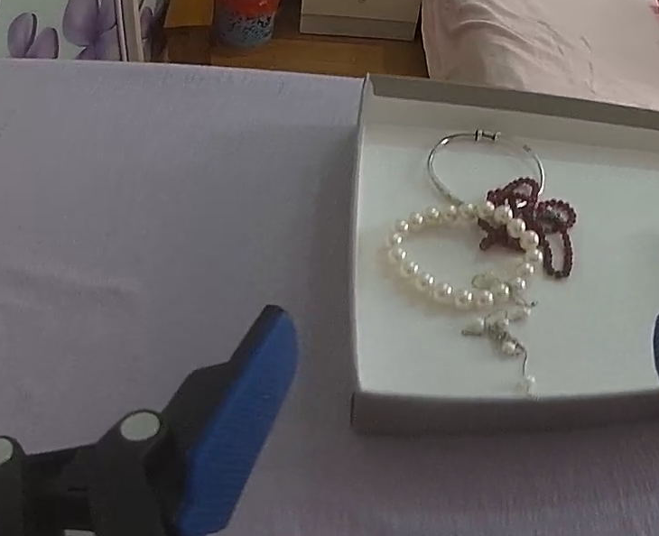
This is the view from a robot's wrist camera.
[INFO] point <426, 400> range from camera: 184 mm
[INFO] range delta the tray at <381, 410> minus point <129, 460>: 114 mm
[INFO] line length the purple table at <56, 252> to the tray at <381, 410>: 182 mm
[INFO] the purple table at <56, 252> z distance from camera: 263 mm
